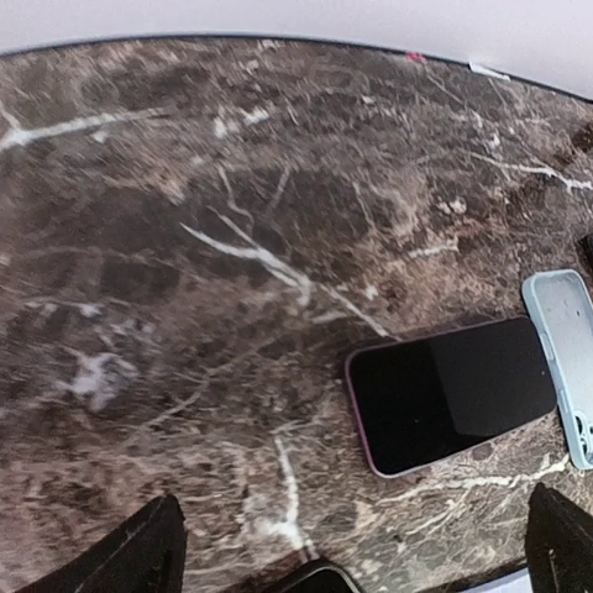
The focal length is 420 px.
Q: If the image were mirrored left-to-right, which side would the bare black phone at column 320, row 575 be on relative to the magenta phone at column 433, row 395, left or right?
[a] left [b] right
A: b
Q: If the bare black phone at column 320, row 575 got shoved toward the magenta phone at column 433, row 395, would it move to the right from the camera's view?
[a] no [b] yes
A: b
